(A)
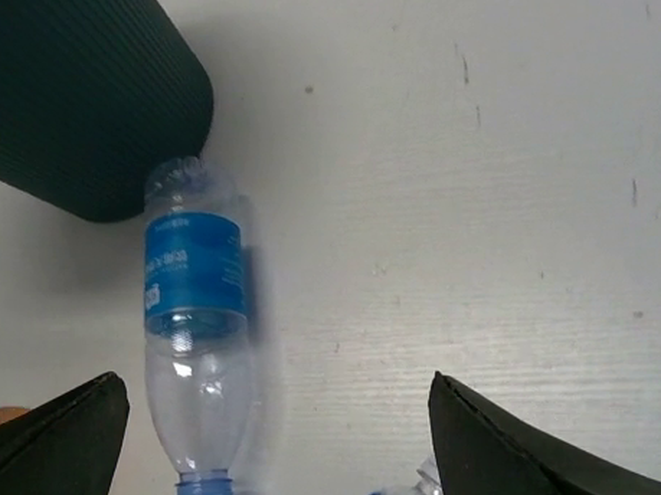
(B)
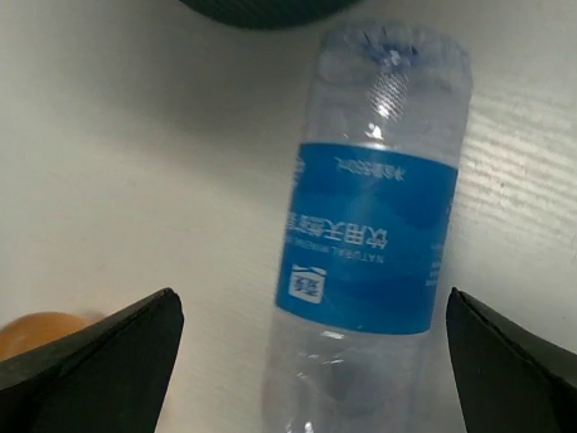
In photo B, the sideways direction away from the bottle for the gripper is left.
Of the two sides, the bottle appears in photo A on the left.
